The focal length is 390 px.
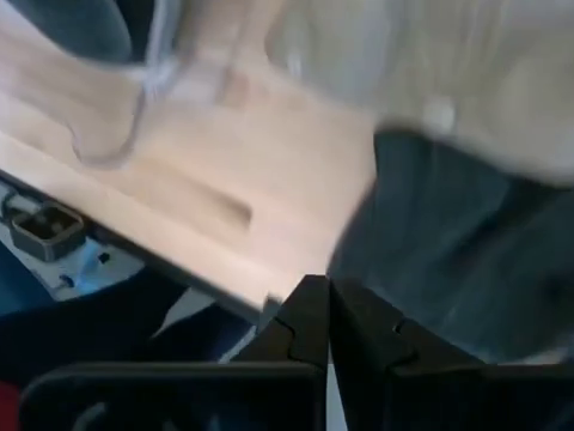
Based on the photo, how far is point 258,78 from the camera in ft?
0.875

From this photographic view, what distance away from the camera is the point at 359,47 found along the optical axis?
9.27 inches

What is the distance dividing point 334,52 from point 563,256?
180mm

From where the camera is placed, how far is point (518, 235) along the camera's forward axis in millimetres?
215

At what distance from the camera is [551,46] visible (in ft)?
0.666

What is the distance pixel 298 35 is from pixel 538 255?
19.5 cm

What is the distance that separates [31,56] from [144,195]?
0.479 feet

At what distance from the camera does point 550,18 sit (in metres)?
0.198

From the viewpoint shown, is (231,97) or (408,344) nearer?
(408,344)

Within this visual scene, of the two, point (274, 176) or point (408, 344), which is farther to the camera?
point (274, 176)

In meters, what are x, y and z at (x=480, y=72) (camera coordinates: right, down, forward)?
(0.111, -0.082, 0.219)

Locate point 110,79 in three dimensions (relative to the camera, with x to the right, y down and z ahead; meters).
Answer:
(-0.140, -0.108, 0.308)

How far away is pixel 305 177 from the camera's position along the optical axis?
28.7 centimetres

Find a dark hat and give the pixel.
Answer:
(502,250)

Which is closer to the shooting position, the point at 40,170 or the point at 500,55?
the point at 500,55

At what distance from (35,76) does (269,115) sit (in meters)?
0.218

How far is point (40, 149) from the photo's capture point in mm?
370

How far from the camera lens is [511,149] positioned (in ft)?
0.756
